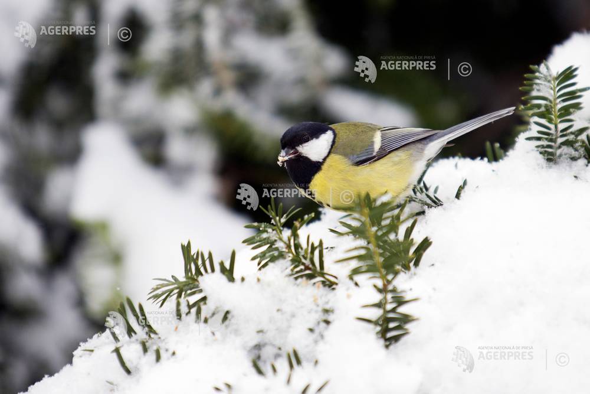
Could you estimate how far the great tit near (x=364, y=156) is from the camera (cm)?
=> 38.8cm.
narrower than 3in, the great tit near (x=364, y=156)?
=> Yes.
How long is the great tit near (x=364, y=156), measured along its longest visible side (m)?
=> 0.133m.
